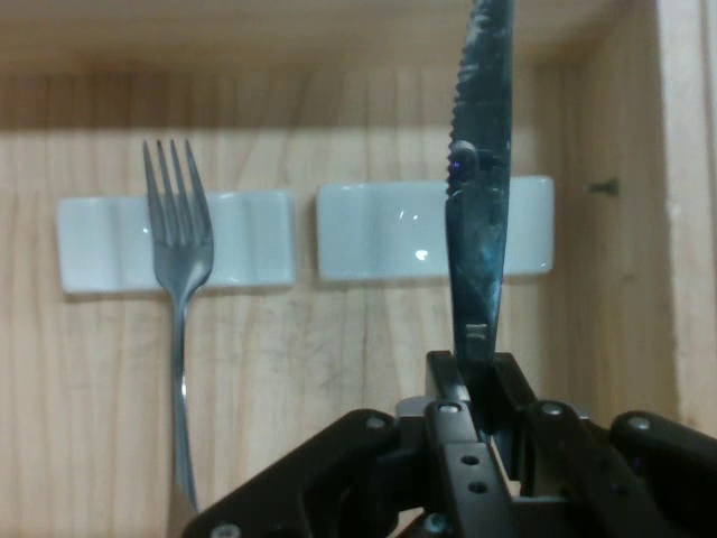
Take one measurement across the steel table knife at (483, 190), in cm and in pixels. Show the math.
Real size ≈ 1.6 cm
Endpoints: (447, 188), (509, 192)
Apparent size = √((509 − 447)² + (192 − 188)²) = 62 px
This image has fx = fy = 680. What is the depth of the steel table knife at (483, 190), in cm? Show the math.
Depth = focal length × real size ÷ apparent size = 680 × 1.6 ÷ 62 = 17.5 cm
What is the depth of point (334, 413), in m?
0.317
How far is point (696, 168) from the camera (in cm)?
22.9
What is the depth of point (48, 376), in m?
0.323
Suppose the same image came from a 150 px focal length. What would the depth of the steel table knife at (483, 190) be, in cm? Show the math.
Depth = focal length × real size ÷ apparent size = 150 × 1.6 ÷ 62 = 3.9 cm
